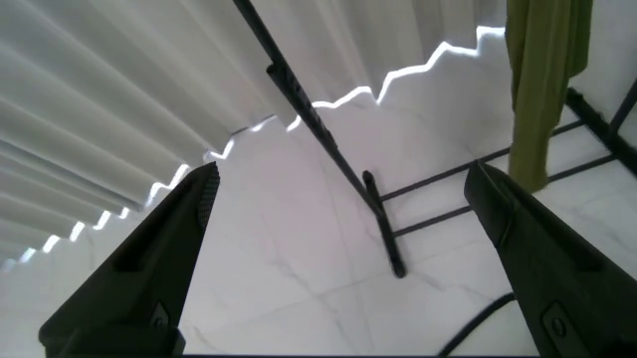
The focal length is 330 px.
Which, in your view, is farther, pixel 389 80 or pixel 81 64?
pixel 389 80

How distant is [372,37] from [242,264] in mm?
1028

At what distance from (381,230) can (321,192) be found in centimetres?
30.4

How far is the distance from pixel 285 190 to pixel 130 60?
0.73 metres

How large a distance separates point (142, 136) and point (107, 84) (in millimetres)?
273

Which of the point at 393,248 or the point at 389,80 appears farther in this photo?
the point at 389,80

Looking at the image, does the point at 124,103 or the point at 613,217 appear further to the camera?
the point at 124,103

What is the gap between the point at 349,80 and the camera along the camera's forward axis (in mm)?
1407

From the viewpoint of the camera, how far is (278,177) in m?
1.41

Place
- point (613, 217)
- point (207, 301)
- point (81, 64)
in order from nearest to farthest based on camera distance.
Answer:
point (613, 217), point (81, 64), point (207, 301)

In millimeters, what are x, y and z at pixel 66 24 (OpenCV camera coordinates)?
(-745, -461, 956)

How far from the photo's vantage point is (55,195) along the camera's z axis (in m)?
1.51

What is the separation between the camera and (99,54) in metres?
1.05

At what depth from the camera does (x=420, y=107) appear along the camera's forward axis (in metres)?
1.28

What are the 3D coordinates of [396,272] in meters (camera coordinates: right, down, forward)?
(0.252, 0.296, 1.018)

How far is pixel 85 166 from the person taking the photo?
55.71 inches

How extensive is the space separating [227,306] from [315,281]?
364mm

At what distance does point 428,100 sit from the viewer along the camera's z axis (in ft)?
4.21

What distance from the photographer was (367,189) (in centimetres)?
117.5

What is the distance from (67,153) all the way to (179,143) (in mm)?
445

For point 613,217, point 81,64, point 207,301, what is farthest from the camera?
point 207,301

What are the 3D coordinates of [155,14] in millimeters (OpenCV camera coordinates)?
(-499, -512, 997)

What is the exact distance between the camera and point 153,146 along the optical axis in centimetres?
142.4
